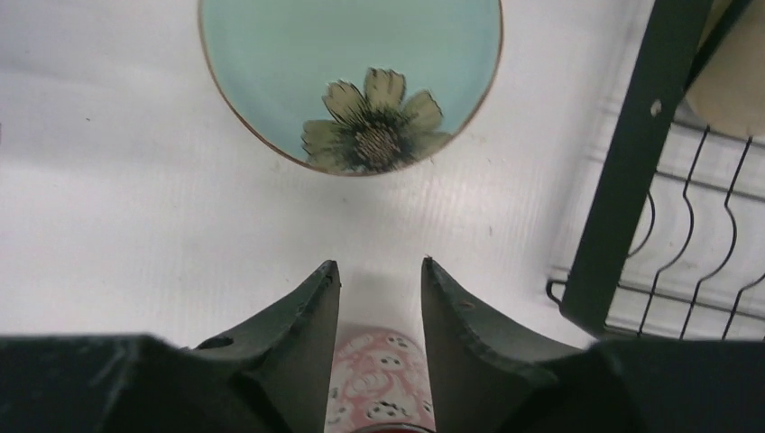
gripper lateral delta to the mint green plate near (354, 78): 0.8 inches to the left
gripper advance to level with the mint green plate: 6.6 inches
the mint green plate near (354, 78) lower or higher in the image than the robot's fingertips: higher
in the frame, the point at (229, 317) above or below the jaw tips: below
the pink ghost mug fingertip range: 4.0 inches
